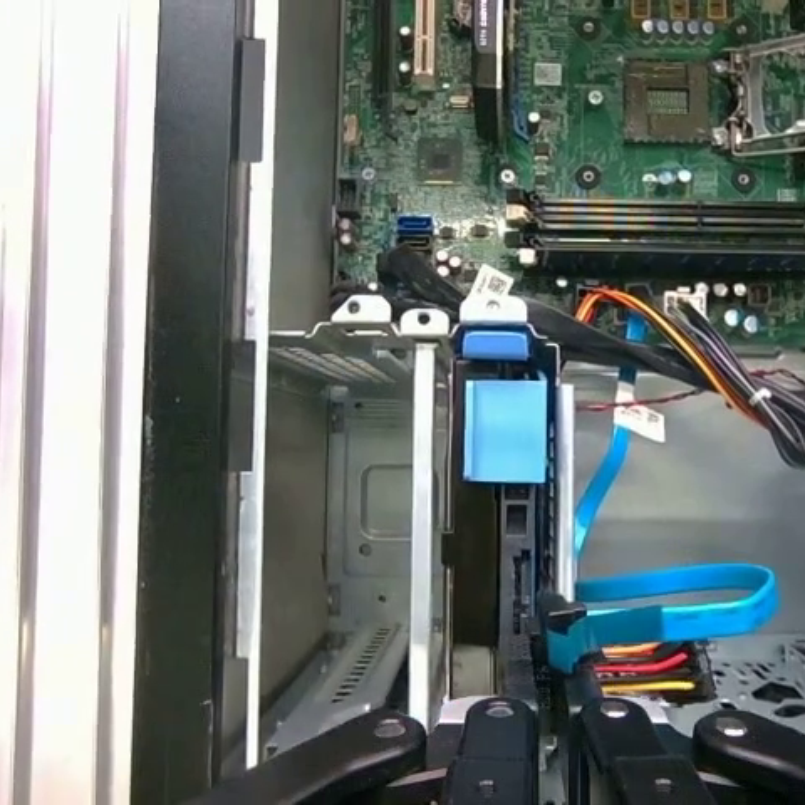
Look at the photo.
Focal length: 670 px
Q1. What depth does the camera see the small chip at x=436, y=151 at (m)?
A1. It's 0.317 m away.

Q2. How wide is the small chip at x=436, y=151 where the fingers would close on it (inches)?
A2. My estimate is 0.8 in.

